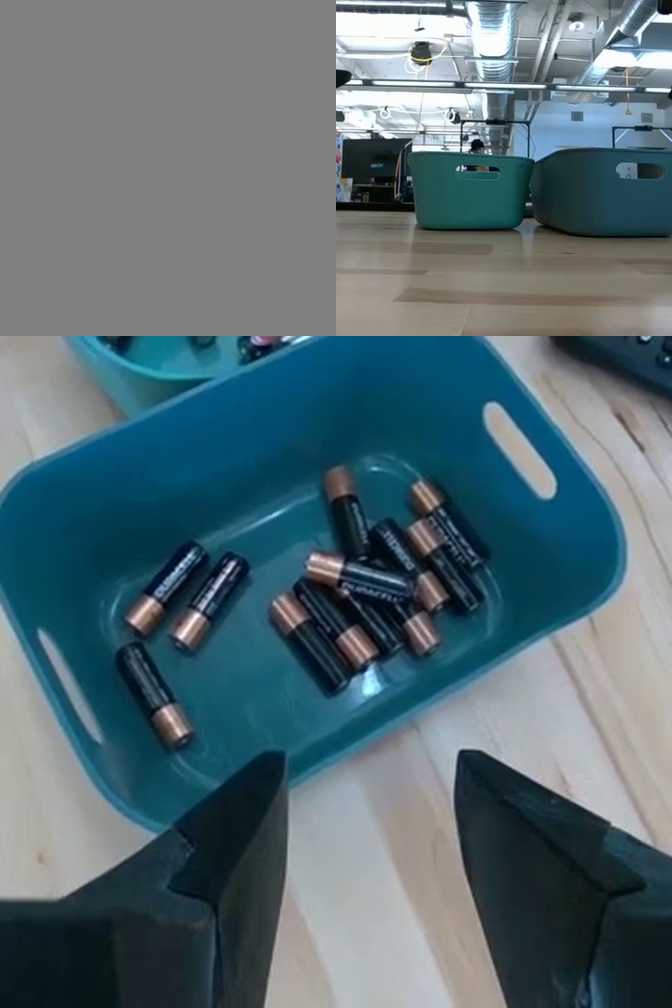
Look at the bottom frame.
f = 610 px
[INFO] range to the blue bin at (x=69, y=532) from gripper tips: 7.4 inches
